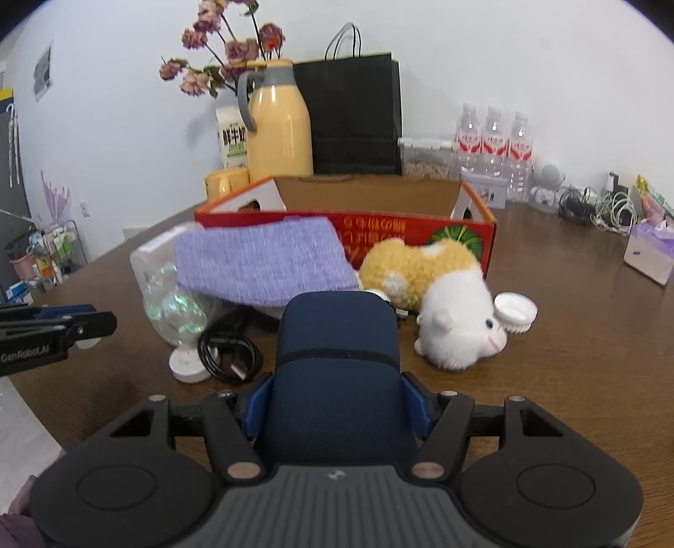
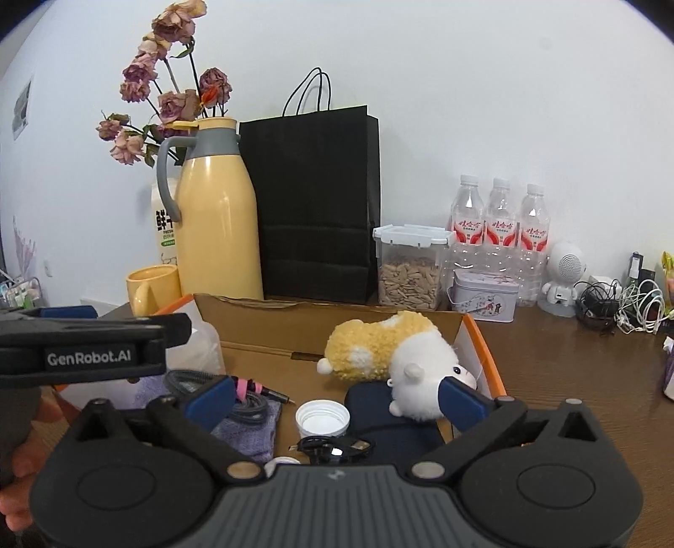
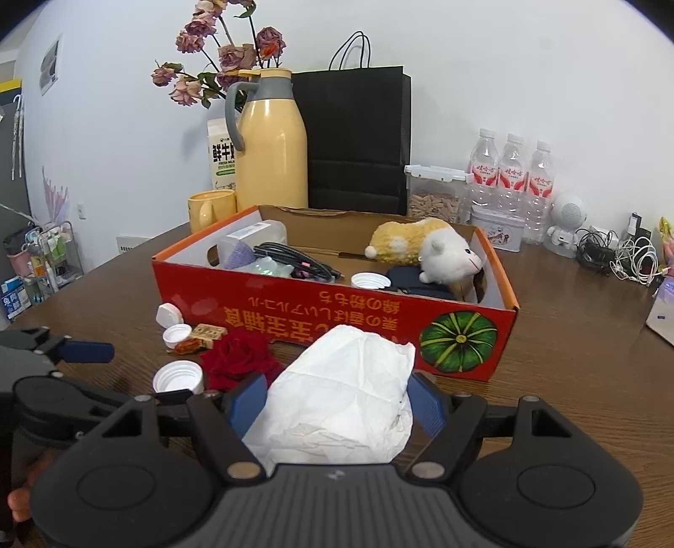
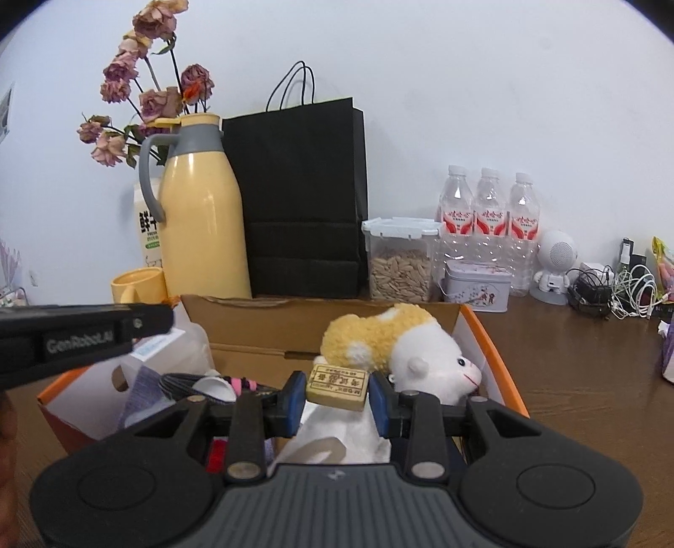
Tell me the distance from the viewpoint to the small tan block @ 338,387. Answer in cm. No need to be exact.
approximately 13 cm
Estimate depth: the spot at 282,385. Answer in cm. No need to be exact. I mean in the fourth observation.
approximately 30 cm
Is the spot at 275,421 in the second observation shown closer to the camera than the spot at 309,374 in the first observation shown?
nope
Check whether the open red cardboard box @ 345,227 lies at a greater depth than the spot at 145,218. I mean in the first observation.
nope
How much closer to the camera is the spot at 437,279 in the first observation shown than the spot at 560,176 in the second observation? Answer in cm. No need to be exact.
22 cm
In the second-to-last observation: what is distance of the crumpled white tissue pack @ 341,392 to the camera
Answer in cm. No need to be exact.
approximately 13 cm
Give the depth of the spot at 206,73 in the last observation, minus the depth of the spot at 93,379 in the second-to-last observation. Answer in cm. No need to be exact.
15 cm
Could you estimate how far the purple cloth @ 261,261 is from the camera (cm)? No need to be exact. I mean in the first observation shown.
approximately 25 cm
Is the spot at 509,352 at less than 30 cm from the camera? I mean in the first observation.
yep
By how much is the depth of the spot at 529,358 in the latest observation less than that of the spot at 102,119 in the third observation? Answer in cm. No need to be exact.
54 cm
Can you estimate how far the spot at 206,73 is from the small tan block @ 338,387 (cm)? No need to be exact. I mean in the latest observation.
approximately 52 cm
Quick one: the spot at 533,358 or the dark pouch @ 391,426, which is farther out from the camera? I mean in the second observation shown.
the spot at 533,358
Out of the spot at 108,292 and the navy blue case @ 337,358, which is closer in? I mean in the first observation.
the navy blue case @ 337,358
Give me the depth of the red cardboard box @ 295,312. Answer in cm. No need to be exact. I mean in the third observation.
approximately 25 cm
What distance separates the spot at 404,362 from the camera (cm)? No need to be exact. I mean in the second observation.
approximately 22 cm
